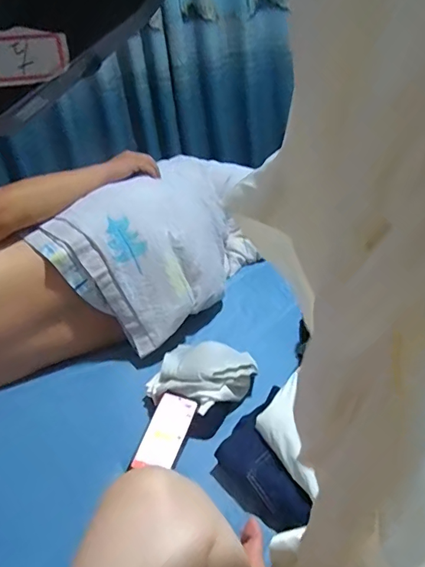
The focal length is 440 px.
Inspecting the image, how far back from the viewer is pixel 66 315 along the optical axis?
3.054 ft

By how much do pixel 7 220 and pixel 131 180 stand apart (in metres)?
0.28

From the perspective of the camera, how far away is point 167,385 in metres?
0.83

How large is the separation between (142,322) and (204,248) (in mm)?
223

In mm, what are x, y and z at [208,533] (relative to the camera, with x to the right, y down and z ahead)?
(-5, 264, 470)

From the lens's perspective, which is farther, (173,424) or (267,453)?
(173,424)

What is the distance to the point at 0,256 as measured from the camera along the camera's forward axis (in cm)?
87.6

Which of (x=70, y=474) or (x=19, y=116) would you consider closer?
(x=19, y=116)

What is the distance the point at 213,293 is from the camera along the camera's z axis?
102.3 centimetres

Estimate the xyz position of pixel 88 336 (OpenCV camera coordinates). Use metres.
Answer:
(-0.279, 0.121, 1.004)

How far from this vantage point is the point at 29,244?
90.3 cm

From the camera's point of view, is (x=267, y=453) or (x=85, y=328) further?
(x=85, y=328)

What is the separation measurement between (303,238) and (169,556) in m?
0.36

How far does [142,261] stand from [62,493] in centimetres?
46.7

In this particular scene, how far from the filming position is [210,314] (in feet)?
3.60

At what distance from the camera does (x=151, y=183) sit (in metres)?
1.02

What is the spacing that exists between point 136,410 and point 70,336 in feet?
0.71

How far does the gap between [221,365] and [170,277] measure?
219 millimetres

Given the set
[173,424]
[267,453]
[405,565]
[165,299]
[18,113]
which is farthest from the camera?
[165,299]

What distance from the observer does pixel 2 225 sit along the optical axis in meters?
0.88

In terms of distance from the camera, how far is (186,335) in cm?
105.1

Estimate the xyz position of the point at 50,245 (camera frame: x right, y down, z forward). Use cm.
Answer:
(-32.5, -7.6, 89.2)

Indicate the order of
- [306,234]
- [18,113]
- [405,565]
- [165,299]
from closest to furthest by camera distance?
[18,113]
[306,234]
[405,565]
[165,299]
